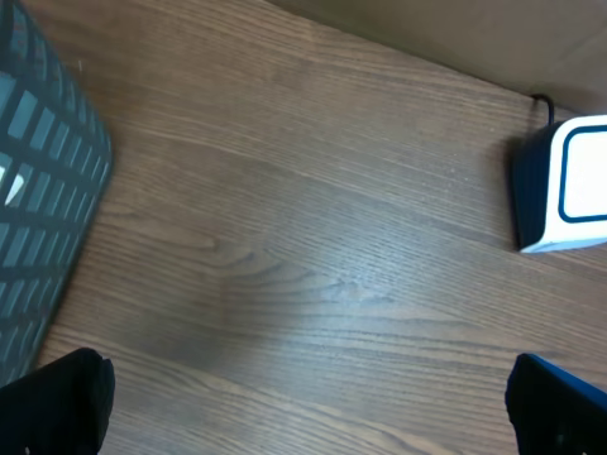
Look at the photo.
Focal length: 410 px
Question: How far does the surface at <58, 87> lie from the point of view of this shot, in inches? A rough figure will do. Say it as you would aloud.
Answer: Ten inches.

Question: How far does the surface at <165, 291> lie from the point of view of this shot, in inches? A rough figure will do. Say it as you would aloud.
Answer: Sixteen inches.

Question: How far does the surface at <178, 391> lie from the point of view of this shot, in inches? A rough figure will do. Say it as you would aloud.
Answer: Fifteen inches.

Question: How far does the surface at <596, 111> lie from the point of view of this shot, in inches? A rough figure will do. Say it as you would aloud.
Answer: Seventeen inches.

